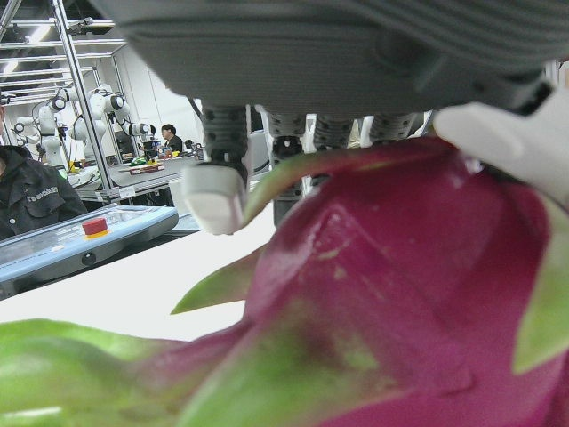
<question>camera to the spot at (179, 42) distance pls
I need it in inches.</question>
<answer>3.0 in.</answer>
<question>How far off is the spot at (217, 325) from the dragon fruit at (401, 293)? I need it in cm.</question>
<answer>They're about 20.2 cm apart.</answer>
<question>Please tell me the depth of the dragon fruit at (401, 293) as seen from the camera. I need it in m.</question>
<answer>Roughly 0.084 m.</answer>
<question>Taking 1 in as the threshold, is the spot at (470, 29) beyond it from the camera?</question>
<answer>yes</answer>
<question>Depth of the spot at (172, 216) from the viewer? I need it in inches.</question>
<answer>The depth is 23.4 in.</answer>
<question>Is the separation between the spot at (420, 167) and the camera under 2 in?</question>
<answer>no</answer>
